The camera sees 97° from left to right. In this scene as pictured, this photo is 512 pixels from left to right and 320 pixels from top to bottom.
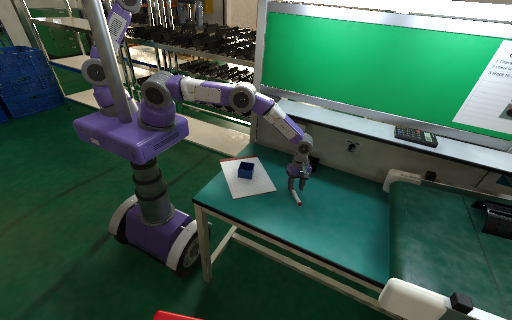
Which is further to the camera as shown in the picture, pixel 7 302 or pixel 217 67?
pixel 217 67

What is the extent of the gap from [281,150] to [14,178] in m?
2.42

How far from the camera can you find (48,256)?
148.3 centimetres

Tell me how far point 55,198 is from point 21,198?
25.6cm

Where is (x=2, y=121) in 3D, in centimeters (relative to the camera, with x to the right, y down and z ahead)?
(-304.7, -46.3, 272.8)

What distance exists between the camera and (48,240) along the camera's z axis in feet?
5.16

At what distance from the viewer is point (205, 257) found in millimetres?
1250

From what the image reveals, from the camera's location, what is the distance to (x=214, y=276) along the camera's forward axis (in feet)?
4.78

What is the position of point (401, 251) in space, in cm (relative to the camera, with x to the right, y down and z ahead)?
(44.2, 27.8, 69.0)

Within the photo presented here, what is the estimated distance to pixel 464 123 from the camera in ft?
2.92

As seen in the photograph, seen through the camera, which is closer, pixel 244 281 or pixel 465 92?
pixel 465 92

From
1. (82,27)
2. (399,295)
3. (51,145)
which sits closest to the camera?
(399,295)

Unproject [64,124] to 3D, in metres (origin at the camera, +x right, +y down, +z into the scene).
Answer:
(-2.391, -0.443, 2.833)

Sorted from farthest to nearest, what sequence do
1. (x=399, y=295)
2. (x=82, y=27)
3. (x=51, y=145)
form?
1. (x=51, y=145)
2. (x=82, y=27)
3. (x=399, y=295)

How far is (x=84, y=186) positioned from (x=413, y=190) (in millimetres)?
2416

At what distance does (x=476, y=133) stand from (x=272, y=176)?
843 millimetres

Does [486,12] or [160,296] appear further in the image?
[160,296]

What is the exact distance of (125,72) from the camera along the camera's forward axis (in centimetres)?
225.2

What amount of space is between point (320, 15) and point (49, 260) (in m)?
2.08

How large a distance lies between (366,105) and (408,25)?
31.6 centimetres

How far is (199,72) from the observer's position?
271.6 cm

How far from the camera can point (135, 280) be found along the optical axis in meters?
1.40

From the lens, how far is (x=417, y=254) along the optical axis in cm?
67.5
